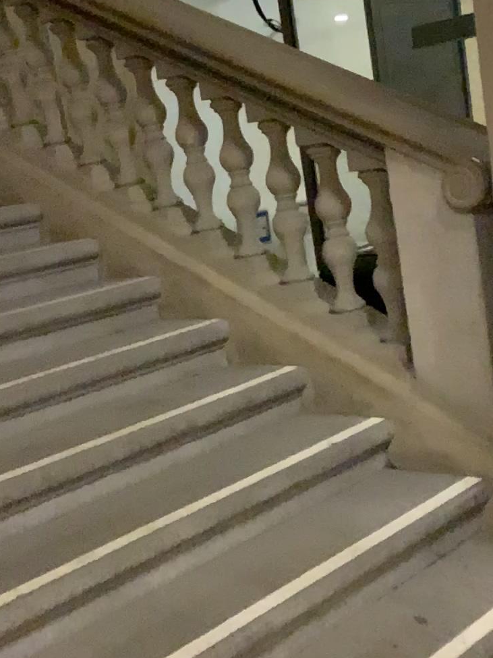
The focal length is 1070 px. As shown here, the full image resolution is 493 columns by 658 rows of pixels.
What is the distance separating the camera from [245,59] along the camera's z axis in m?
3.51

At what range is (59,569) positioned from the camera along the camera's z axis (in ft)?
8.00

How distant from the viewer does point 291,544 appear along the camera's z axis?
9.07 feet

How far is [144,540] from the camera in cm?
263

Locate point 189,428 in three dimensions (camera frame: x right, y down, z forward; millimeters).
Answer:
(-167, 295, 3172)

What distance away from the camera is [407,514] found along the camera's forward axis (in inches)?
112

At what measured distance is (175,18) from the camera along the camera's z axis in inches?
145

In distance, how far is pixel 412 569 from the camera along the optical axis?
2.82m

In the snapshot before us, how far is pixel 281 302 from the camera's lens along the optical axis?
358 cm

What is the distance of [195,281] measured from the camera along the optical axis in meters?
3.79

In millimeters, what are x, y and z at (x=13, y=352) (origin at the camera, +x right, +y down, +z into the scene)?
(-731, 74, 3367)

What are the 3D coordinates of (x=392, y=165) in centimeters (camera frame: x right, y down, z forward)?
(42, -47, 308)
